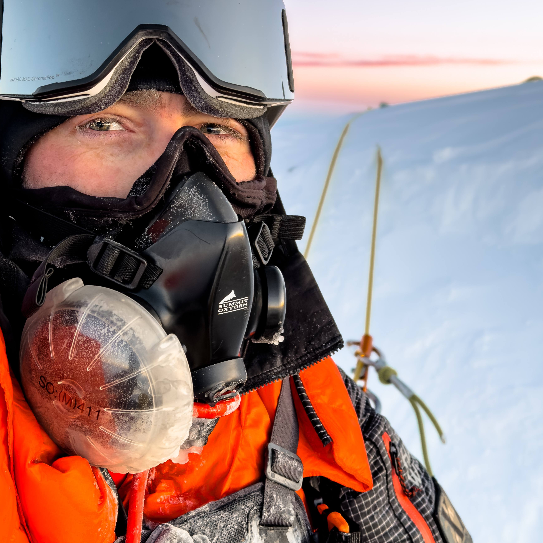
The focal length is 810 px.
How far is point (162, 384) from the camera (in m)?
0.426
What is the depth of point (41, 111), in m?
0.498
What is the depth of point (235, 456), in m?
0.550
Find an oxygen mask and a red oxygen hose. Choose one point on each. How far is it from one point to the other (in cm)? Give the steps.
Oxygen mask: at (147, 328), depth ≈ 43.5 cm
Red oxygen hose: at (134, 531), depth ≈ 45.9 cm
Offset across the image ≈ 11.8 cm
Depth offset = 45.9 − 43.5 = 2.4 cm
Straight-line distance = √(offset across the image² + depth offset²) = √(11.8² + 2.4²) = 12.0 cm
